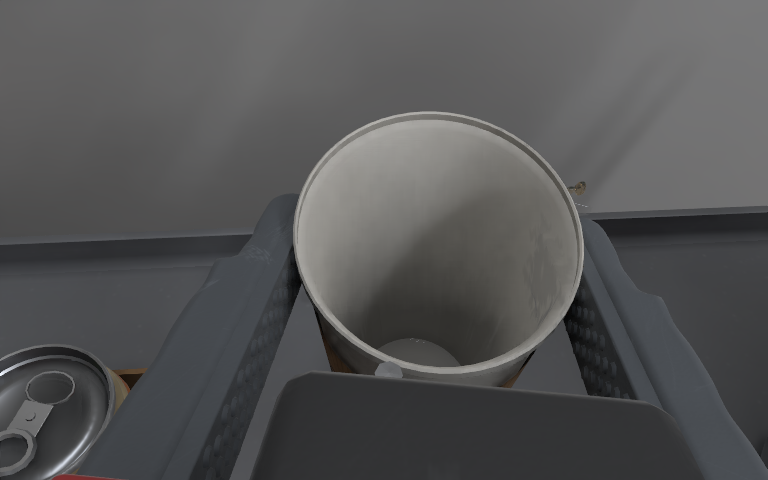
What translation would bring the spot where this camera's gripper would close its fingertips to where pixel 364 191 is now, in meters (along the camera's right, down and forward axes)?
(-0.018, -0.012, 0.004)

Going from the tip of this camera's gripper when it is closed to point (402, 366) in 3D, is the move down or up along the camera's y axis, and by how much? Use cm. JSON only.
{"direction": "down", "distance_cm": 2.5}

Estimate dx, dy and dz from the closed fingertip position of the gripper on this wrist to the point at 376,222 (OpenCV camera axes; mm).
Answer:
(-15, -4, 15)

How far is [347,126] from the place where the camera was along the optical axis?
2.500 feet

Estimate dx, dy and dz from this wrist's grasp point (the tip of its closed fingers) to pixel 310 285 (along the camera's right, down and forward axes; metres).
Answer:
(-0.028, 0.011, -0.036)

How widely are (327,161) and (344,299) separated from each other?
1.91 inches

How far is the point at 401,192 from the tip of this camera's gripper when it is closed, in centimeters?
1.9

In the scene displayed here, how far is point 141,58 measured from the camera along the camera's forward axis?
0.671 m

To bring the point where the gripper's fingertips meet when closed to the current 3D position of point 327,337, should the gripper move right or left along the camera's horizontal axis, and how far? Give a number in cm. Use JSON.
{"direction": "left", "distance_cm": 2.6}

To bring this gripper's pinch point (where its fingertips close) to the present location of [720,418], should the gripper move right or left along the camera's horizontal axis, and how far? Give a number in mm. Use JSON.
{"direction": "right", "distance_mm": 38}

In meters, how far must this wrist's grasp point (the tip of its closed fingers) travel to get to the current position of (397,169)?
0.021

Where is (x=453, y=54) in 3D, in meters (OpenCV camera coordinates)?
(0.077, -0.205, 0.700)

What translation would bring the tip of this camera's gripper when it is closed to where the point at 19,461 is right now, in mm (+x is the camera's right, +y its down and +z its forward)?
(-138, 77, 50)

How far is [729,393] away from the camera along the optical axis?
34.8cm

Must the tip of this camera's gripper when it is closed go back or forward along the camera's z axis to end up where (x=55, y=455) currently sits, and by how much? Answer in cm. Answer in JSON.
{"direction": "forward", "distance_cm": 5.4}

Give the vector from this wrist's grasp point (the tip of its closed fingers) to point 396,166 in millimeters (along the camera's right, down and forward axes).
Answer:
(-9, -19, 5)

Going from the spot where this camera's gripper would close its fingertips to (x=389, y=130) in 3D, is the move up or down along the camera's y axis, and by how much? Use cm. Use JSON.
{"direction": "up", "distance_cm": 2.7}

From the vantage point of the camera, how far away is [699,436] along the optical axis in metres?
0.092

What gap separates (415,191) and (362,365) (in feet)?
0.211

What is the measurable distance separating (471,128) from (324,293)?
5.8cm
